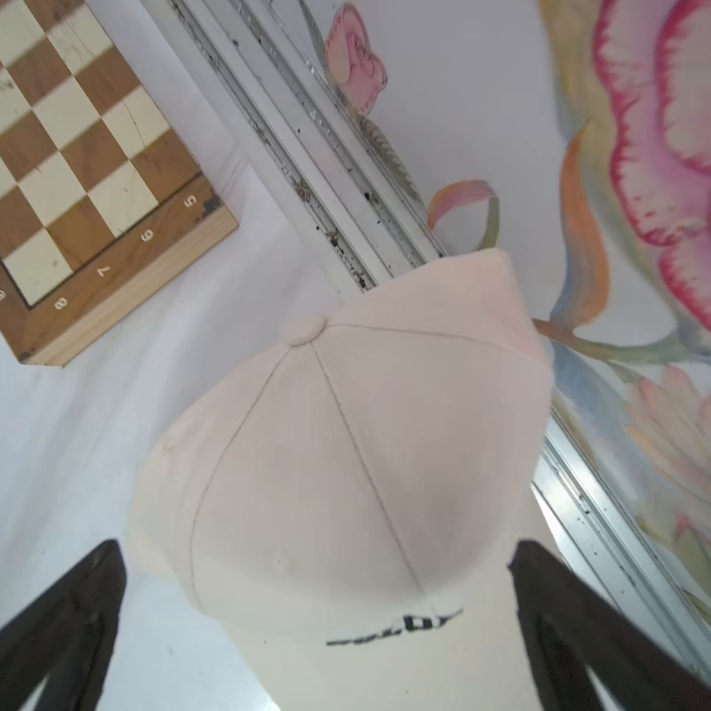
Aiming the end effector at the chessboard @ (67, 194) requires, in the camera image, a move up.
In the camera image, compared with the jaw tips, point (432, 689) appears lower.
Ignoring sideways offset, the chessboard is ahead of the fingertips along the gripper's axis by 0.14m.
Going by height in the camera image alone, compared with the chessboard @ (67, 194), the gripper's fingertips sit lower.
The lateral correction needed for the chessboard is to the left.
